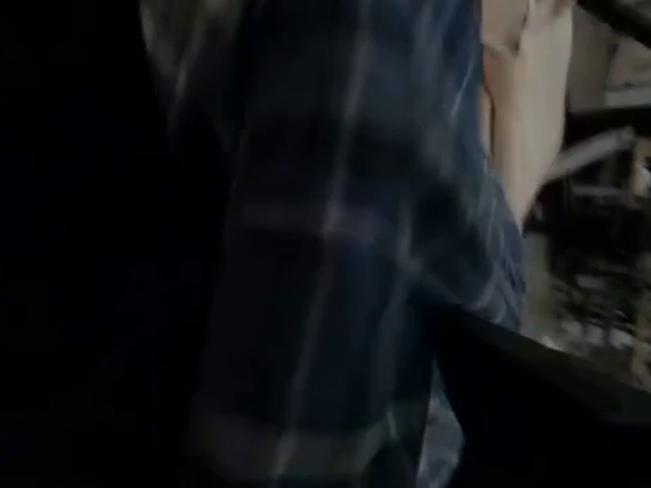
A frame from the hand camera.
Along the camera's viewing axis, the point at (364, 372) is 2.9 inches out.
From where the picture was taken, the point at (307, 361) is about 2.7 inches away.
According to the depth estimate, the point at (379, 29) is 3.0 inches from the camera.
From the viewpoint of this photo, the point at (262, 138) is 2.9 inches away.
